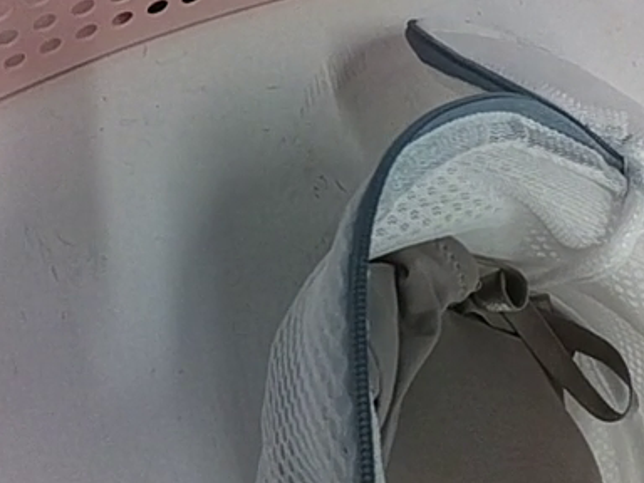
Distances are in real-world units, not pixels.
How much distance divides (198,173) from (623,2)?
293 millimetres

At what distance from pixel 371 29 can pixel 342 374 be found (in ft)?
0.685

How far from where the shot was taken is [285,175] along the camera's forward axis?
0.744 feet

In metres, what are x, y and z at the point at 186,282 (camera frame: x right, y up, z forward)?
(-0.049, -0.015, 0.206)

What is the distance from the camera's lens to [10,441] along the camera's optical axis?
6.89 inches

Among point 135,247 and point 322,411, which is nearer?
point 322,411

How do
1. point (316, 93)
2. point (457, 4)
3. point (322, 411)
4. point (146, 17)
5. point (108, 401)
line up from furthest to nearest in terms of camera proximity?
point (457, 4) > point (316, 93) > point (146, 17) > point (108, 401) > point (322, 411)

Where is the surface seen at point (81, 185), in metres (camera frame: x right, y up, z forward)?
(-0.092, 0.021, 0.207)

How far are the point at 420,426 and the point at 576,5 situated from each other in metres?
0.262

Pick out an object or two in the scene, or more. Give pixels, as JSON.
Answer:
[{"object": "grey strap", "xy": [550, 347]}]

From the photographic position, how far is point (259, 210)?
0.220m

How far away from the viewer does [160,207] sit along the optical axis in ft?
0.694

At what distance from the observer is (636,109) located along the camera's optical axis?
0.285m

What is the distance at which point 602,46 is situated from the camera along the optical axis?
11.71 inches

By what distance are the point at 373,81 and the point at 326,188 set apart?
0.058 m

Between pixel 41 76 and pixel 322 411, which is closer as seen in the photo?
pixel 322 411

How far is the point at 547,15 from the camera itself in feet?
0.958

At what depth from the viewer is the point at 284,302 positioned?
0.698 feet
